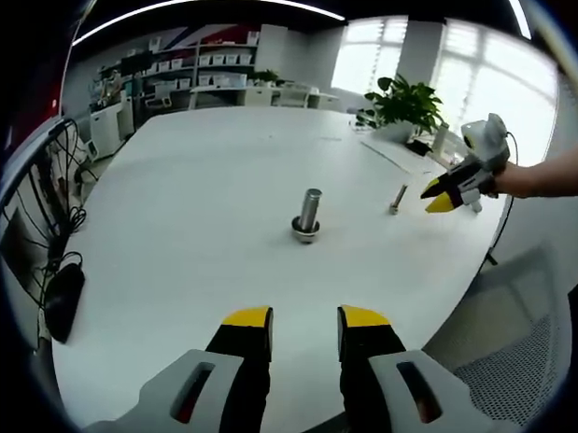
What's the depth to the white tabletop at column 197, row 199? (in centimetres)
29.2 cm
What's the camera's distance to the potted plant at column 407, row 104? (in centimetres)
71.0 cm
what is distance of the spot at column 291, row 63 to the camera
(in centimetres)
402.2 cm
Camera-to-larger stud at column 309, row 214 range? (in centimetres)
22.8 cm
